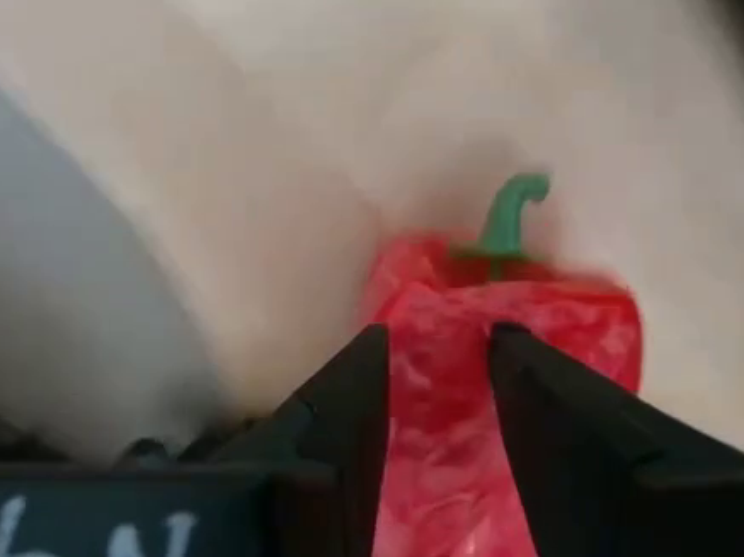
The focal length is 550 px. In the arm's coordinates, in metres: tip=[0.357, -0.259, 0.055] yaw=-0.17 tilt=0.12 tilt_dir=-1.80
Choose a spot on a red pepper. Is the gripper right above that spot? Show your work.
Red pepper: pixel (446, 288)
Going straight down, the gripper lands at: (435, 342)
Offset right in the picture ≈ 0.003 m
Offset up in the picture ≈ 0.007 m
Picture right, in the arm's axes = (cos(yaw), sin(yaw)) = (cos(-0.17), sin(-0.17)) = (0.986, -0.169)
Picture up, in the arm's axes = (-sin(yaw), cos(yaw)) = (0.169, 0.986)
Move = offset right * picture right + offset up * picture up = 0.003 * (0.986, -0.169) + 0.007 * (0.169, 0.986) = (0.004, 0.006) m
New position = tip + move = (0.357, -0.259) + (0.004, 0.006) = (0.361, -0.253) m
Length of the move = sqrt(0.004^2 + 0.006^2) = 0.007 m
Lined up (within 0.02 m)? 0.007 < 0.02, so yes
